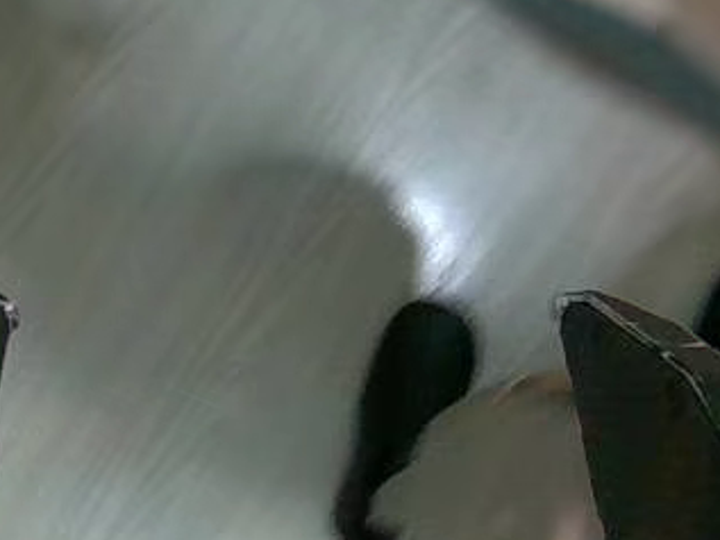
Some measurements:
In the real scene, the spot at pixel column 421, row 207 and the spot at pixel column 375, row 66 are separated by 4.2 in, point to point.
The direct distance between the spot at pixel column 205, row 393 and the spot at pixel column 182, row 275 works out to 3.4 in.
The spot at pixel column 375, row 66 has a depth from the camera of 26.4 in.
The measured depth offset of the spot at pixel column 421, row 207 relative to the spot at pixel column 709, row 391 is 23.6 in.
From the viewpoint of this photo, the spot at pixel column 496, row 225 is 27.4 in away.
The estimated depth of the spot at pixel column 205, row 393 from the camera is 26.4 in.
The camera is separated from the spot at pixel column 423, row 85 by 26.6 in.
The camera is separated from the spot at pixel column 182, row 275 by 26.1 in.
